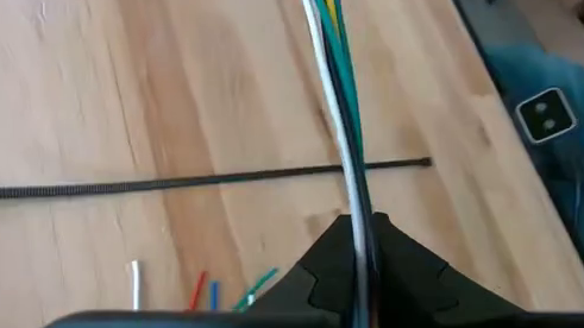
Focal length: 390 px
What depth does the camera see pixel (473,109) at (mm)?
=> Its depth is about 336 mm.
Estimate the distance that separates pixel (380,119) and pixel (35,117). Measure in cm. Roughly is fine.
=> Roughly 21 cm.
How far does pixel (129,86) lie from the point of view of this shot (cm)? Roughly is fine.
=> 21 cm.
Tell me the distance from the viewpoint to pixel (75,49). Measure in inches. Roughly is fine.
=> Close to 8 in.
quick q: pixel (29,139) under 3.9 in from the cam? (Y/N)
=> N
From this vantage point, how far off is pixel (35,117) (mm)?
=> That's 184 mm.
